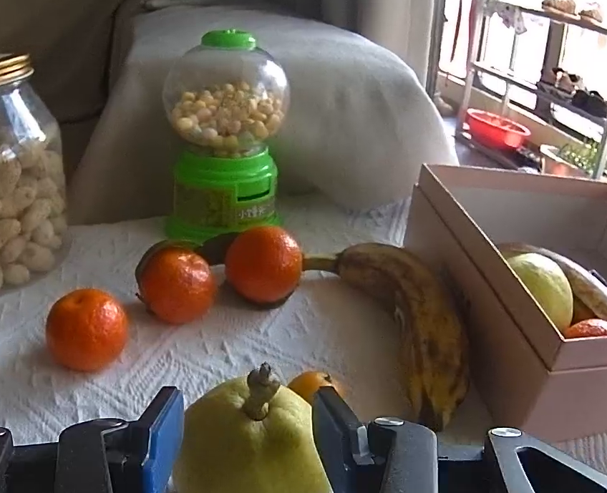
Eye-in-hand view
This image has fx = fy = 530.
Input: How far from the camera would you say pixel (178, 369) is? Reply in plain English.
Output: Somewhere near 26.0 cm.
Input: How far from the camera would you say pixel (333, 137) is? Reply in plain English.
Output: Somewhere near 40.2 cm.
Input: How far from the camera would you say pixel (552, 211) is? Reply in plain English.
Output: Somewhere near 40.0 cm.
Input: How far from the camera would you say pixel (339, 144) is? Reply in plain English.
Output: Somewhere near 40.3 cm.
